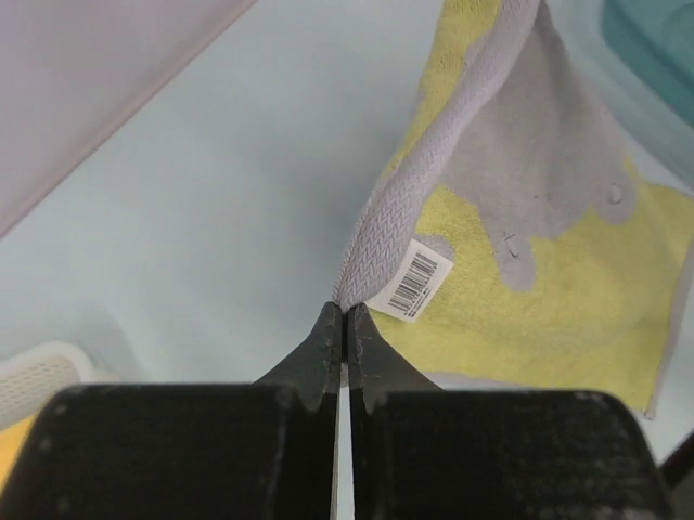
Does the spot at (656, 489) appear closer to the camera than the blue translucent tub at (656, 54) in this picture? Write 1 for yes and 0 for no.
1
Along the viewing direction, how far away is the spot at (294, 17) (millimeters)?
about 533 millimeters
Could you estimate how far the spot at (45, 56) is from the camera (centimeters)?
about 41.3 centimeters
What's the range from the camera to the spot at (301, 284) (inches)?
about 18.6 inches
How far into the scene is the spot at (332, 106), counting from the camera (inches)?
about 19.9 inches
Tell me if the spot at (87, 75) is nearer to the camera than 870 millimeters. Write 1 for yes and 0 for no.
1
